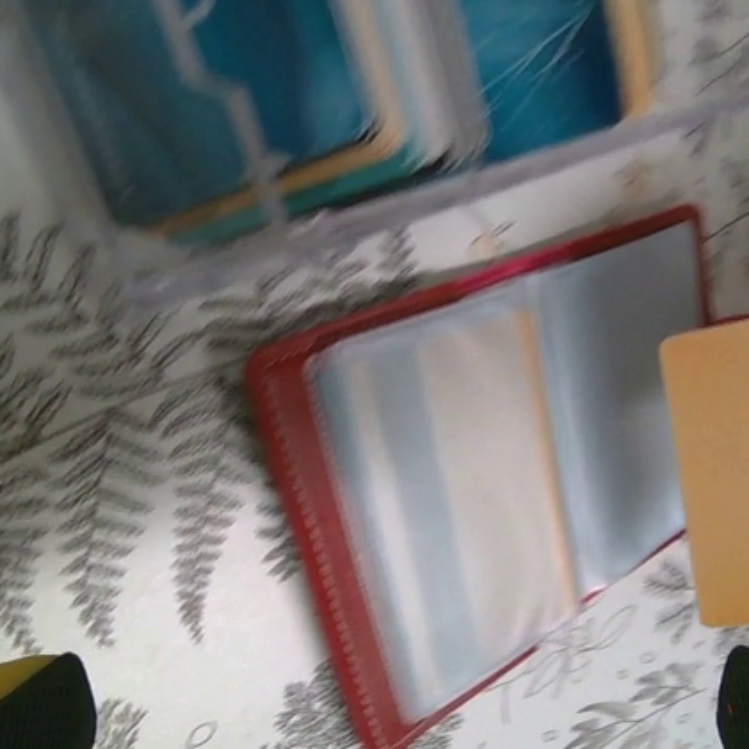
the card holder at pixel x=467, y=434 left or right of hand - Right.
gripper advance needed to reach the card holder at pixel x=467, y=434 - 0.080 meters.
